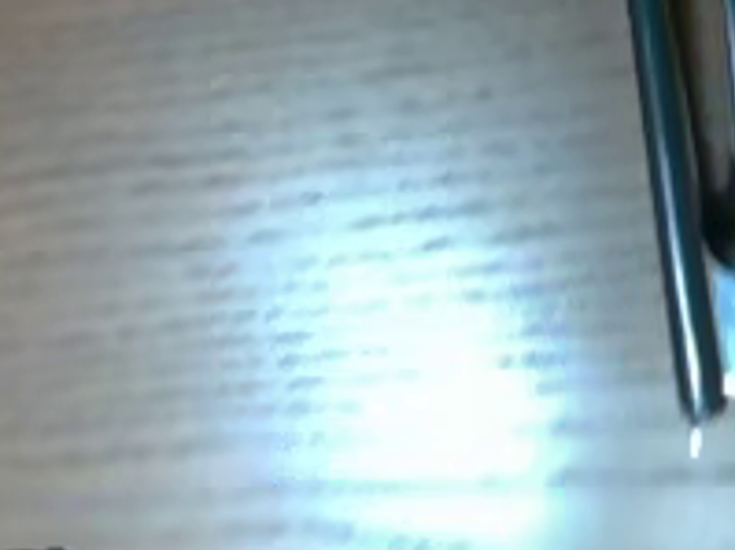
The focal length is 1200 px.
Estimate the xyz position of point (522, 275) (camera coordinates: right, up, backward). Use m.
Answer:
(0.029, 0.000, -0.218)

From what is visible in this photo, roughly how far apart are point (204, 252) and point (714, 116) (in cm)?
9.5

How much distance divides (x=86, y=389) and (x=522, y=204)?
0.093m

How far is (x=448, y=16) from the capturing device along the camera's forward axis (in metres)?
0.201

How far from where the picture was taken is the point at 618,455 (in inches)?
9.06

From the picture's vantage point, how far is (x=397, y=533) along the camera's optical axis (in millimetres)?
249

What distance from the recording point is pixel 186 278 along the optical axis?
0.769 feet

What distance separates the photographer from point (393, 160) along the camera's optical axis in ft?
0.703

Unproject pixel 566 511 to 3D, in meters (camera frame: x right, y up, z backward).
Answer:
(0.040, -0.047, -0.238)

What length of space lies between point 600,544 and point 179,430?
0.085 metres

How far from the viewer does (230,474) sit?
251 millimetres

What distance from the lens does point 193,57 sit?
215mm

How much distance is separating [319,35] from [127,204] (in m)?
0.049

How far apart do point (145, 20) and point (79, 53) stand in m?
0.014

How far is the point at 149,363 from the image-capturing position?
24.4cm

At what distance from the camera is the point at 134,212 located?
23.1 cm

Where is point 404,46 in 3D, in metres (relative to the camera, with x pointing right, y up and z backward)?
(0.007, 0.039, -0.205)
